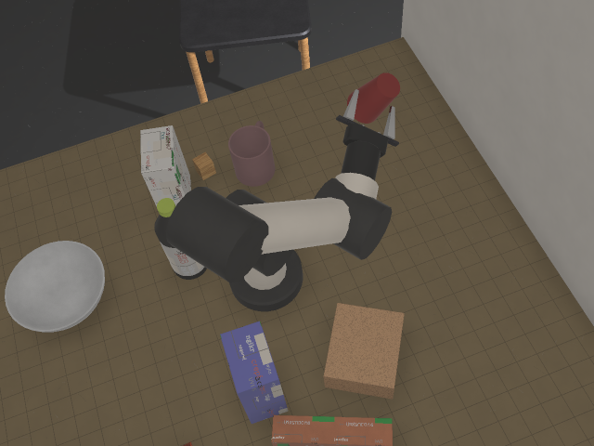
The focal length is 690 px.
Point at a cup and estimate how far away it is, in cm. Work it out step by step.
Position in the image: (375, 97)
Opposite edges: (354, 117), (392, 75)
Apparent span = sqrt((392 - 354)**2 + (117 - 75)**2) = 57 px
Physical span ~ 10.7 cm
Distance = focal length * physical span / apparent span = 690 * 10.7 / 57 = 129.5 cm
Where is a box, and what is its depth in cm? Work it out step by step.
Position in the image: (364, 350)
Opposite edges: (357, 392), (371, 308)
Apparent span = sqrt((371 - 357)**2 + (392 - 308)**2) = 85 px
Physical span ~ 14.2 cm
Distance = focal length * physical span / apparent span = 690 * 14.2 / 85 = 115.3 cm
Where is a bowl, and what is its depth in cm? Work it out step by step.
Position in the image: (55, 286)
Opposite edges: (8, 310), (101, 263)
Apparent span = sqrt((101 - 8)**2 + (310 - 263)**2) = 104 px
Physical span ~ 18.0 cm
Distance = focal length * physical span / apparent span = 690 * 18.0 / 104 = 119.4 cm
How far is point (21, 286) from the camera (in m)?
1.288
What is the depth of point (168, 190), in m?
1.299
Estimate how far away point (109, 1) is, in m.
3.103
